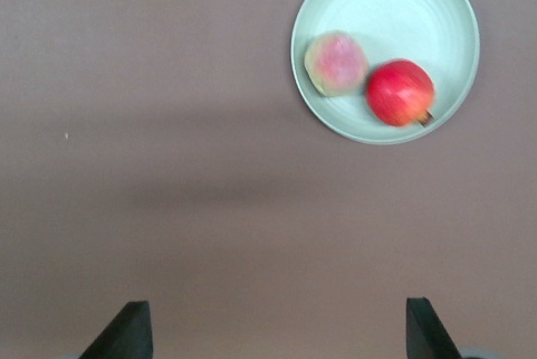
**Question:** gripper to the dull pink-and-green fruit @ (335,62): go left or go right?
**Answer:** Right, judging by the image.

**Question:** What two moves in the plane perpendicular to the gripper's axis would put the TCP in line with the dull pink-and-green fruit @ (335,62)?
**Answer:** Move 4.5 centimeters right and 11.8 centimeters up.

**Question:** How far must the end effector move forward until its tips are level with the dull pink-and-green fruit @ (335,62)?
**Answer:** It's 33.4 centimeters.

